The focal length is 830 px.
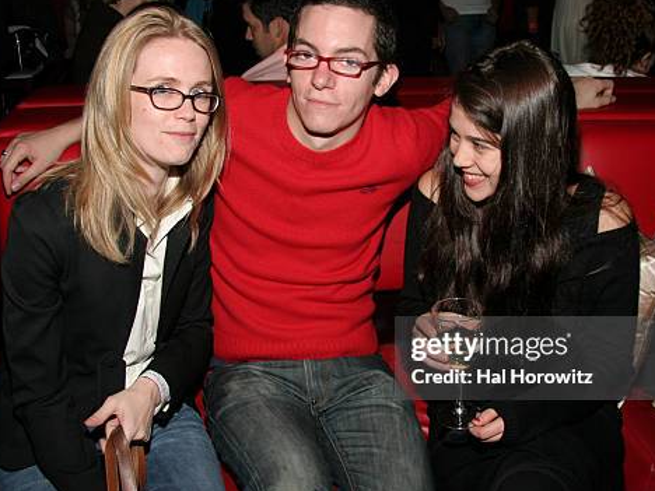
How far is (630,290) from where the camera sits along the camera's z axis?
1.93 metres

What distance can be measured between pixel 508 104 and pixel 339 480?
3.07 feet

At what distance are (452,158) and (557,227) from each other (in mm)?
299

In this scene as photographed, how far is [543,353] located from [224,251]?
836 mm

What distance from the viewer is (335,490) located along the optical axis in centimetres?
194

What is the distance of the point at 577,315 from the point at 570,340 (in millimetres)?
69

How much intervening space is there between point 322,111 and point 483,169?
0.40m

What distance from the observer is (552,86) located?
1.85 metres

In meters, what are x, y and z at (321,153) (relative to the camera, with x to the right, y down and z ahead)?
(-0.02, -0.23, 2.08)

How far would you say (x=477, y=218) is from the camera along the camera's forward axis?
2.03 metres

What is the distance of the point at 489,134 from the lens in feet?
6.17

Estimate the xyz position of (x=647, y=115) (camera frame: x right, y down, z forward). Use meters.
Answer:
(1.00, -0.41, 2.60)

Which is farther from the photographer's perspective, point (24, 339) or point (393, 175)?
point (393, 175)

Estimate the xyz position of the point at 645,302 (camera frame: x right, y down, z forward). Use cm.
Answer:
(79, 14, 206)

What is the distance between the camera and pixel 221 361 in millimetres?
2185

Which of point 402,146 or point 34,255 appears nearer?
point 34,255

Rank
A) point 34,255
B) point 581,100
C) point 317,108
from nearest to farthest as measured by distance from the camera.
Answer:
point 34,255, point 317,108, point 581,100

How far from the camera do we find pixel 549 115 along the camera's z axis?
1853mm

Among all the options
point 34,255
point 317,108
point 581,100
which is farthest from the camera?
point 581,100

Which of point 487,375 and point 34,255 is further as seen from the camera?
point 487,375

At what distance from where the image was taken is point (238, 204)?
6.85 ft

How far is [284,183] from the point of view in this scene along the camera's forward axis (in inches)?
81.0

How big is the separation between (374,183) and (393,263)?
486 mm
